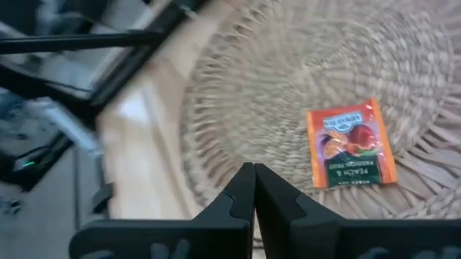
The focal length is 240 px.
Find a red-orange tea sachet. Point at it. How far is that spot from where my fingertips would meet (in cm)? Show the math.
Where the fingertips would meet: pixel (254, 170), depth ≈ 10.9 cm
Red-orange tea sachet: pixel (351, 154), depth ≈ 20.7 cm
Ahead = object depth - fingertip depth = 20.7 - 10.9 = 9.8 cm
Right of the fingertips ≈ 9.5 cm
Down from the fingertips ≈ 0.2 cm
Total distance = √(ahead² + right² + down²) = √(9.8² + 9.5² + 0.2²) = 13.7 cm
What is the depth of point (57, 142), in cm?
56.4
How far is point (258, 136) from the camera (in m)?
0.268
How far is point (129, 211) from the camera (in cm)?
35.1
